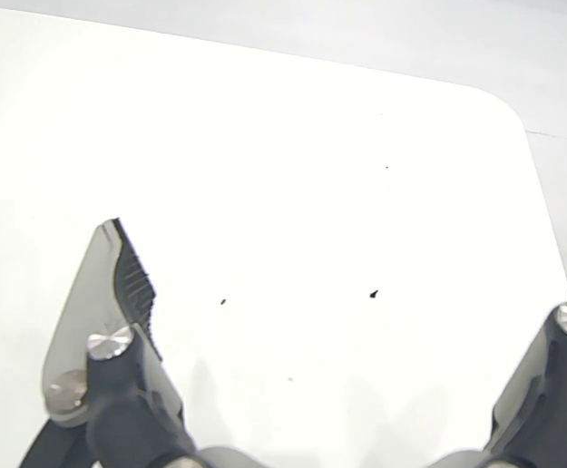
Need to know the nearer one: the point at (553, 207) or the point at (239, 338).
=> the point at (239, 338)
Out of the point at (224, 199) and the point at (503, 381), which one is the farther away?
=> the point at (224, 199)
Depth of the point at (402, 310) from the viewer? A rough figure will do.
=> 11 in
